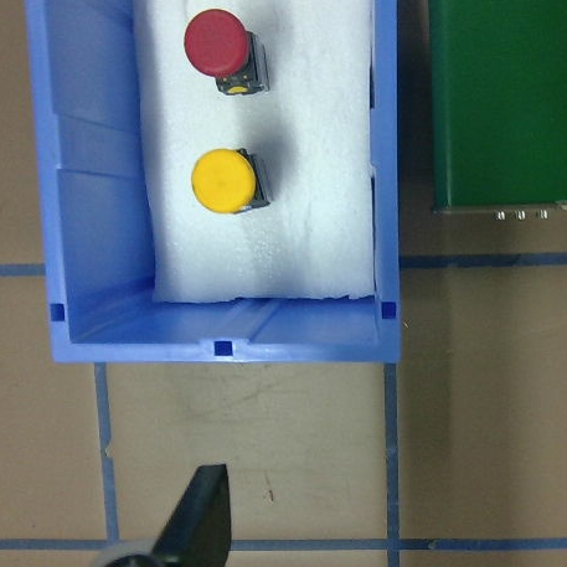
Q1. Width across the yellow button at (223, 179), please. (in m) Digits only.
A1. 0.037

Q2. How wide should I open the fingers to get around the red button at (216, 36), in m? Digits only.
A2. 0.036

